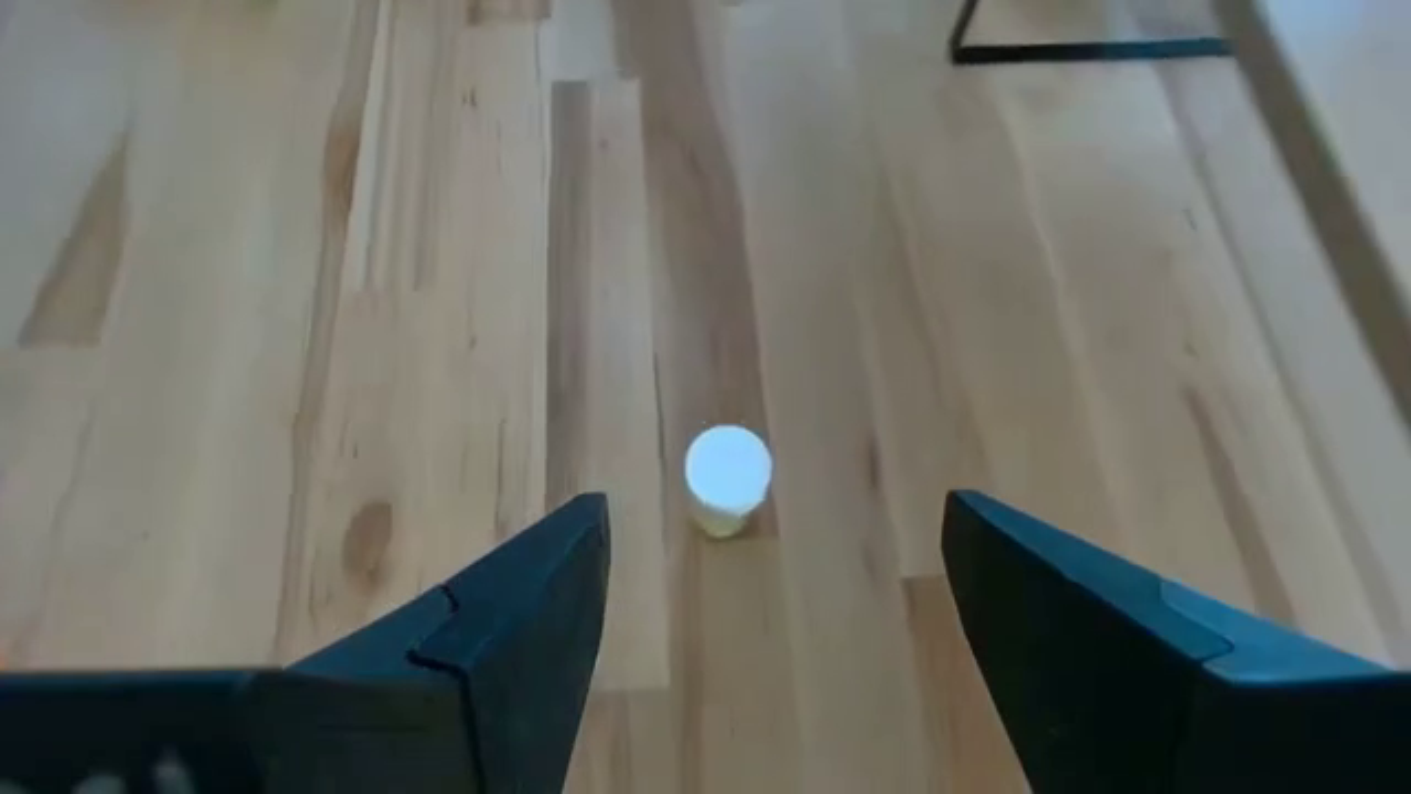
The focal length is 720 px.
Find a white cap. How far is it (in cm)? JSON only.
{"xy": [728, 455], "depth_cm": 21.8}
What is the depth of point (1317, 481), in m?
0.29
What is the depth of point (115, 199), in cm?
31.1
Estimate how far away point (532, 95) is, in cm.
34.2
